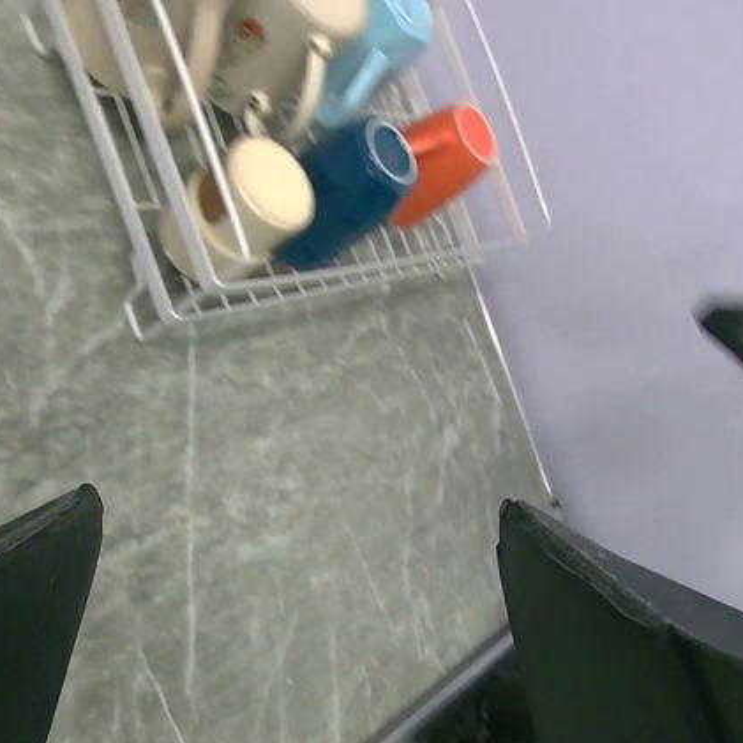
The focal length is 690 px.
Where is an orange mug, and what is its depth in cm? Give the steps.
Pixel: (452, 142)
Edges: (411, 128), (456, 195)
Span in pixels = √((456 − 411)² + (195 − 128)²) = 81 px
True span ≈ 7.1 cm
Depth = focal length × true span / span in pixels = 690 × 7.1 / 81 = 60.5 cm
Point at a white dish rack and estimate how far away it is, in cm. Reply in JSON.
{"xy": [482, 221], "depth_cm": 84.4}
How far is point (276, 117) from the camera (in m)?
0.57
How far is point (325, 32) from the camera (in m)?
0.47
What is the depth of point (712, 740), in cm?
6.6
